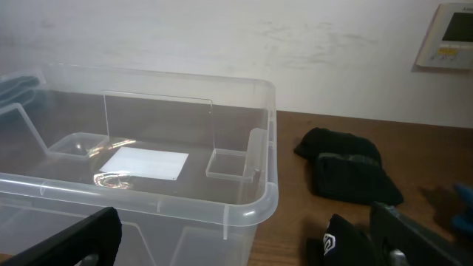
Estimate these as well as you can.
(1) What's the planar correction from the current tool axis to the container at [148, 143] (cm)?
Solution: left by 16.1 cm and down by 13.3 cm
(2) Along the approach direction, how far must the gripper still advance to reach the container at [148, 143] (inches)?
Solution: around 12.7 in
